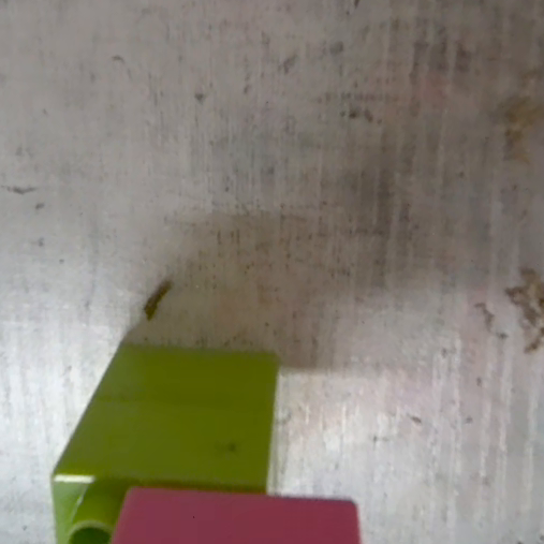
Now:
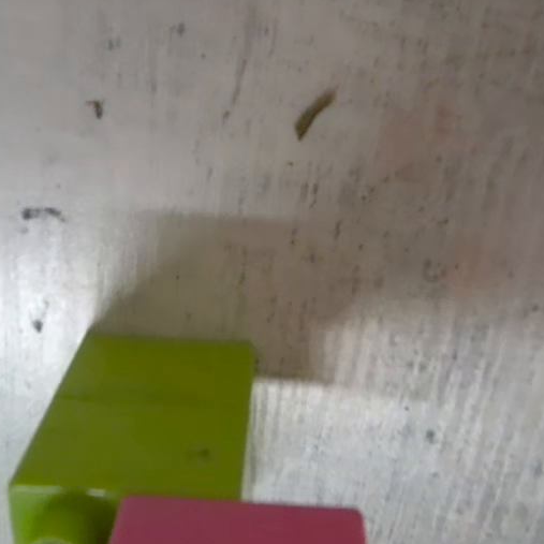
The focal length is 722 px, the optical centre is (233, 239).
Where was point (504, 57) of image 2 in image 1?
[303, 239]
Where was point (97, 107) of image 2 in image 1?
out of view
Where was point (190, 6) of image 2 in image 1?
[44, 225]
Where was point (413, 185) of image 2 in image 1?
[249, 346]
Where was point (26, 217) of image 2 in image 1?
out of view
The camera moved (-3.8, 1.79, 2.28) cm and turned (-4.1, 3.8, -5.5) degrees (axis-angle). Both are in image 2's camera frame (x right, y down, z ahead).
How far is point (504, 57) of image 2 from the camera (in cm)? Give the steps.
Match in image 1: (303, 239)
Lens distortion: small, but non-square pixels can throw off triangulation
Estimated depth ≈ 11.3 cm
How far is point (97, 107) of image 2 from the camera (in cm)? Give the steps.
Match in image 1: out of view, so can't triangulate
Estimated depth ≈ 11.9 cm
